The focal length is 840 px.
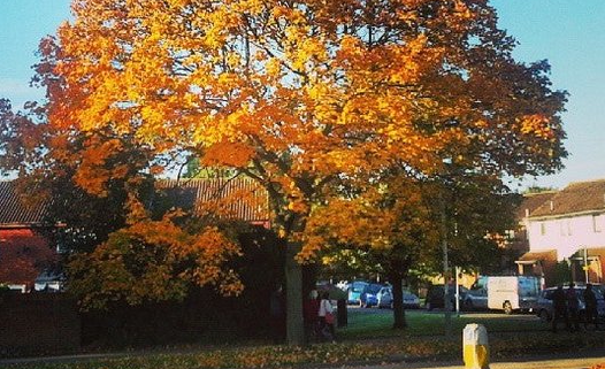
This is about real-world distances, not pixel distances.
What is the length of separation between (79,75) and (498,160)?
467 inches

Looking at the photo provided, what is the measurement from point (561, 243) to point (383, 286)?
1569 cm

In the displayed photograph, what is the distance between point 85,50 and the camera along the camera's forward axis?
71.3ft

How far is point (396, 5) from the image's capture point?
21532 mm

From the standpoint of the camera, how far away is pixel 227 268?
30813mm

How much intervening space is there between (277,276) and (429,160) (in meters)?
12.9

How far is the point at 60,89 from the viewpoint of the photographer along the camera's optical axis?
73.3 feet

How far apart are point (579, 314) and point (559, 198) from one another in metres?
39.8

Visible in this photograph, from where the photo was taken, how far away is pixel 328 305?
28.7 metres

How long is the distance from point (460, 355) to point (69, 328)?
47.6 feet

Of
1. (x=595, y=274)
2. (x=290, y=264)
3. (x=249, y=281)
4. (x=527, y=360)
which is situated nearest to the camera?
(x=527, y=360)

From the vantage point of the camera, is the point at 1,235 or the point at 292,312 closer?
the point at 292,312

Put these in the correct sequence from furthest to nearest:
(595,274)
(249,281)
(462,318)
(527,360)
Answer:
(595,274)
(462,318)
(249,281)
(527,360)

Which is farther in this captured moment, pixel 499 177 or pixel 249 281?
pixel 249 281

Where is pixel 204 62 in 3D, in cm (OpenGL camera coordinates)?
(-249, 308, -2112)

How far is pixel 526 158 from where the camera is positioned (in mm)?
23829

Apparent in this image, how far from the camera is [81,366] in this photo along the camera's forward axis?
21353mm

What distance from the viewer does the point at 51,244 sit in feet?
112

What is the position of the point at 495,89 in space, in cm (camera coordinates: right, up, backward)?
(491, 243, -2142)

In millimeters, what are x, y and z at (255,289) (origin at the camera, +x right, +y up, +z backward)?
(-1785, -4011, -31912)

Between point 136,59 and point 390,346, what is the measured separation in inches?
436

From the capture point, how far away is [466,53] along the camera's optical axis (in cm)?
2255

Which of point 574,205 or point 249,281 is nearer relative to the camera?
point 249,281
